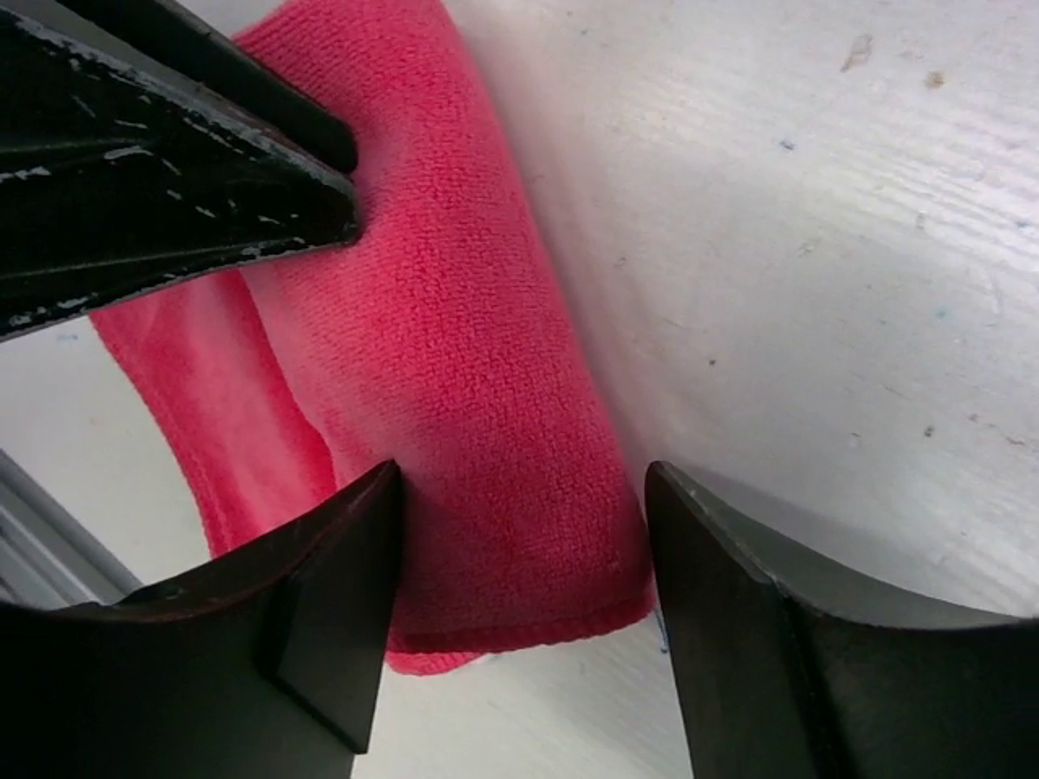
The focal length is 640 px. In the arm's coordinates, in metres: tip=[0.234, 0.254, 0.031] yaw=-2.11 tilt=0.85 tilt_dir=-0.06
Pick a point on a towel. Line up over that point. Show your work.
Towel: pixel (416, 344)
Where the gripper would land: (526, 476)
Offset right in the image ≈ -0.013 m
Offset up in the image ≈ 0.032 m
Image right, in the arm's axes = (cos(yaw), sin(yaw)) = (cos(-2.11), sin(-2.11)) = (-0.513, -0.858)
Image up, in the arm's axes = (-sin(yaw), cos(yaw)) = (0.858, -0.513)
Move = offset right × image right + offset up × image up = -0.013 × (-0.513, -0.858) + 0.032 × (0.858, -0.513) = (0.034, -0.005) m
Target = tip + move = (0.234, 0.254) + (0.034, -0.005) = (0.268, 0.249) m
Length of the move = √(0.034² + (-0.005)²) = 0.034 m
Lined up before the move (within 0.02 m)? 0.034 ≥ 0.02, so no
